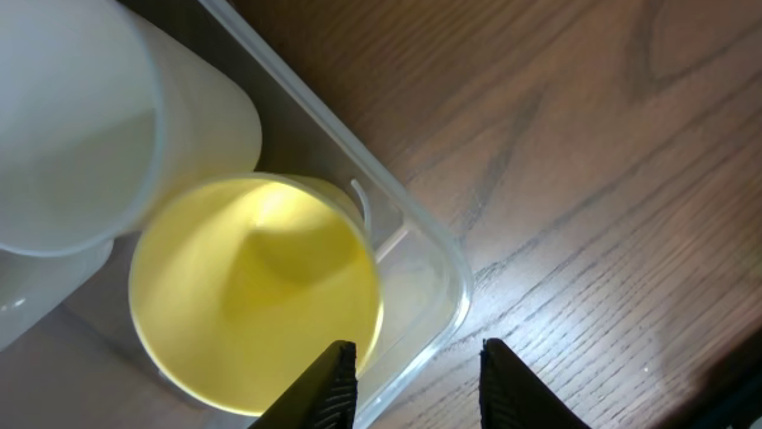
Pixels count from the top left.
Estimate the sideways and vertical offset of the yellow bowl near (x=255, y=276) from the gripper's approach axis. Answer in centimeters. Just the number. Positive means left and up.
(6.5, -2.8)
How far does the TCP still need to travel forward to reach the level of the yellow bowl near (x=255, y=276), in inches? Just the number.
3.0
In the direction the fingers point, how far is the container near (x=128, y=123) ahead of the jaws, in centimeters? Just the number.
3.8
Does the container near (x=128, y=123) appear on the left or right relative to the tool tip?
left
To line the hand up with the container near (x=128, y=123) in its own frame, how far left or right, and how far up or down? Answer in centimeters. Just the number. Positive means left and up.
(7.4, 4.6)
